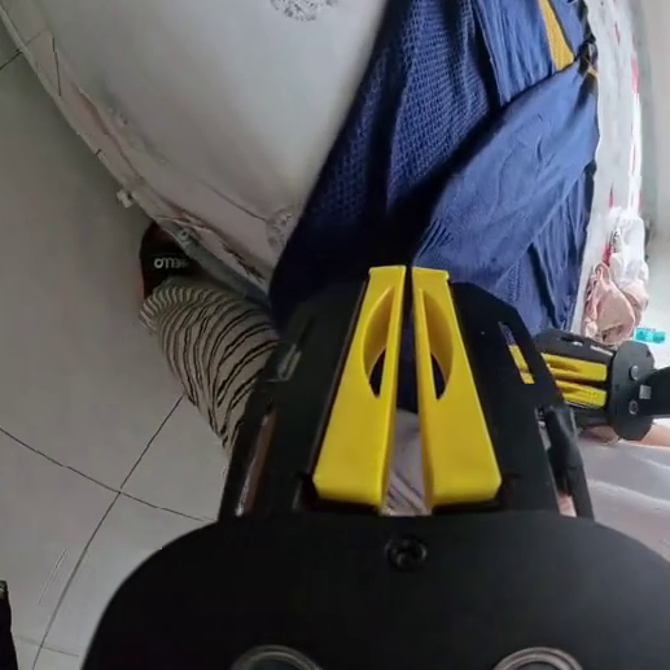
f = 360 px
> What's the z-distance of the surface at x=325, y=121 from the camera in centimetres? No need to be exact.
14
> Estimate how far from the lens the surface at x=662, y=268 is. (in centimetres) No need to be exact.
156
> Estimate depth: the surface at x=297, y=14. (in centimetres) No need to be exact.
11
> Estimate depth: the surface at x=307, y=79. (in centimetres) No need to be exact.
13
